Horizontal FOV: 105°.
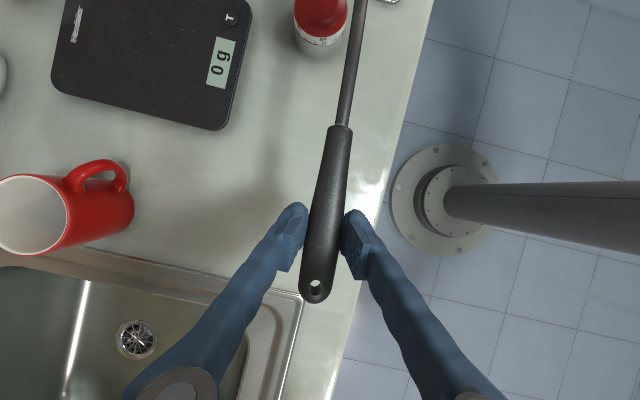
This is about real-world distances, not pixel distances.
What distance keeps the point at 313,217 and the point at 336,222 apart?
0.016 meters

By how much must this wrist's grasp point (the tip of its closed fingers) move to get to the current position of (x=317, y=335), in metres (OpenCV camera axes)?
(-0.006, 0.173, 0.176)

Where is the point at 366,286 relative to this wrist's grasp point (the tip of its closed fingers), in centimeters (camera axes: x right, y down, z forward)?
(22.8, 40.9, 105.0)

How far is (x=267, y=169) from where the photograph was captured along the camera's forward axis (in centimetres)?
33.7

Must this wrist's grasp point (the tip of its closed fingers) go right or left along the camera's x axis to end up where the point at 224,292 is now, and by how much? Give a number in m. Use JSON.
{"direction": "left", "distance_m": 0.039}

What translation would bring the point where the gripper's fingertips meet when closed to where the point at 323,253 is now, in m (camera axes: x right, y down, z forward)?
(0.000, 0.017, -0.010)

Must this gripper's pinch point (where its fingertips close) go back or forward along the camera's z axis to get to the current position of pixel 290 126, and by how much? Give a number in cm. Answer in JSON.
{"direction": "forward", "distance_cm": 16.0}

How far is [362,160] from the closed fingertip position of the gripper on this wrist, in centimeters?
19.1

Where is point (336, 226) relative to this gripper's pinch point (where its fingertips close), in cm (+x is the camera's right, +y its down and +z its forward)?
(0.8, -0.1, -1.0)

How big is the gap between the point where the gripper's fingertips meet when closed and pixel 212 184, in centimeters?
22.1

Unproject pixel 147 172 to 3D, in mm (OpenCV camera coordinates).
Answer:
(-230, -37, 330)

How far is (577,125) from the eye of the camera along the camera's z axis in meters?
1.236

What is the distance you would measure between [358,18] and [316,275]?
0.565ft

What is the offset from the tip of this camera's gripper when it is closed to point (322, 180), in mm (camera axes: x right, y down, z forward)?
(-1, -32, -11)

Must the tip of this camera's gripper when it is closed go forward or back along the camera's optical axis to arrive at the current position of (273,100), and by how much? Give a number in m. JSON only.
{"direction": "forward", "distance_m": 0.157}

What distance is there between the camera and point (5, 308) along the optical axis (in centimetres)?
37.6

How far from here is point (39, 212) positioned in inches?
10.98

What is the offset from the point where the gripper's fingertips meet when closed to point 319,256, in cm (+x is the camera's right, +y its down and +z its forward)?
(-0.3, 1.9, -1.0)

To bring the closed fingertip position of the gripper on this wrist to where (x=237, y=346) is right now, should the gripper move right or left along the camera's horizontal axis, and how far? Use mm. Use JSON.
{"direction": "left", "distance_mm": 33}
